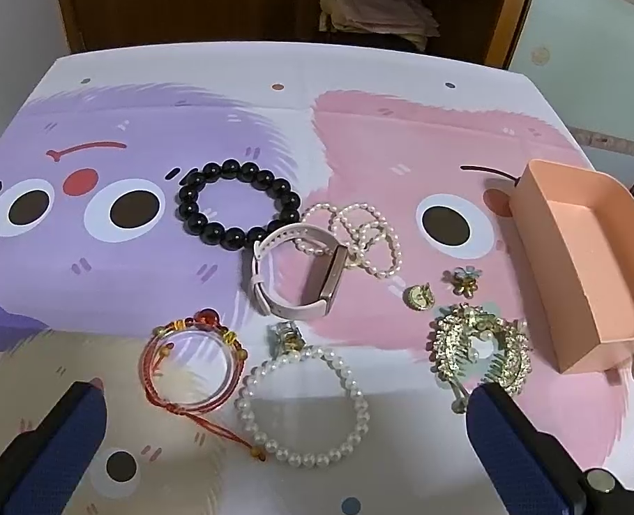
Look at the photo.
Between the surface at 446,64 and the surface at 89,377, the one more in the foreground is the surface at 89,377.
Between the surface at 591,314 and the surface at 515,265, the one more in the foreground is the surface at 591,314.
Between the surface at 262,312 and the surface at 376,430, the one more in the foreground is the surface at 376,430.
